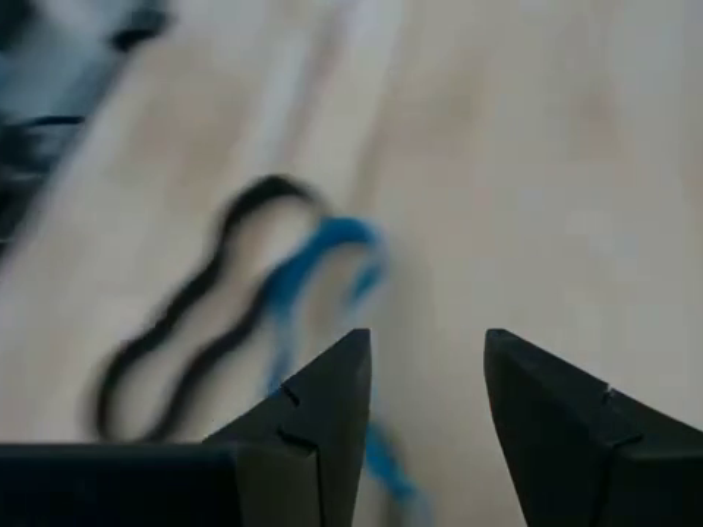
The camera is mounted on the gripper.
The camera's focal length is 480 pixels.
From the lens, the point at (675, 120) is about 20.1 centimeters away.
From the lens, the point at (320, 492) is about 6.0 centimeters away.
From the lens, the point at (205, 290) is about 24.0 centimeters away.
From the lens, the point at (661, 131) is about 20.0 centimeters away.
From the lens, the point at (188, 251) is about 25.8 centimeters away.
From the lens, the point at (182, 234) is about 26.6 centimeters away.
